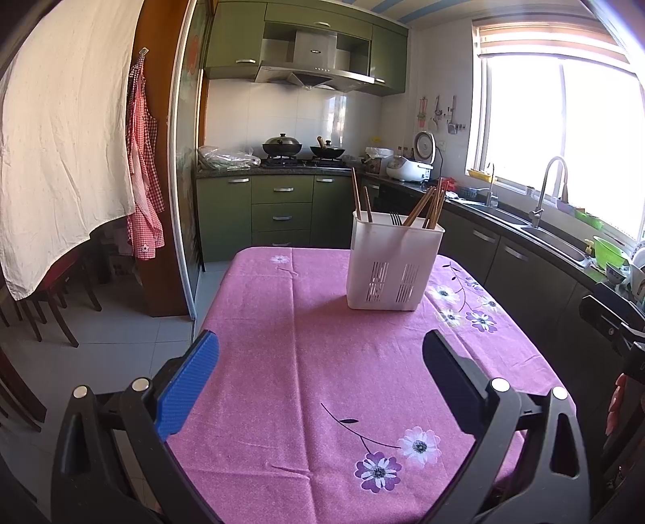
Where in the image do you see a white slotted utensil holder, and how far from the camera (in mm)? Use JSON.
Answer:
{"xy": [393, 268], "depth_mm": 384}

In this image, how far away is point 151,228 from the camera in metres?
0.980

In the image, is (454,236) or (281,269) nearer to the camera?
(281,269)

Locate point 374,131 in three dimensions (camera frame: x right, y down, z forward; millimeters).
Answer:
(576, -1409, 2317)

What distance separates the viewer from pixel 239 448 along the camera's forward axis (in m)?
0.191

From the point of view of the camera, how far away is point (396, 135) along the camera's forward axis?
2099mm

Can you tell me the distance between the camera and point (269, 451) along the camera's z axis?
19.5 centimetres

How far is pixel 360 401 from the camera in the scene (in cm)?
26.1

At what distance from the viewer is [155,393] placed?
0.063 m

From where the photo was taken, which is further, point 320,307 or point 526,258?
point 526,258

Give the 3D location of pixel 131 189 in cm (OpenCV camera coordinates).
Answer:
(-84.6, -33.7, 84.0)

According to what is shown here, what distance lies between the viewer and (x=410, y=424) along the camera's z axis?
0.750 ft

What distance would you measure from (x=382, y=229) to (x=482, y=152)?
1773 mm

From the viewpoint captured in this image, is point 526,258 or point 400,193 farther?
point 400,193

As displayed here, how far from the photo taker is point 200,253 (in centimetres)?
183.2

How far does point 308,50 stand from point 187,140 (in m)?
1.250

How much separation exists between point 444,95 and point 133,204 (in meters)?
2.260

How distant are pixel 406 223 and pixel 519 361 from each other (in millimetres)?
318

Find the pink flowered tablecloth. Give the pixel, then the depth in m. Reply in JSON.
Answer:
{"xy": [323, 363], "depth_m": 0.313}
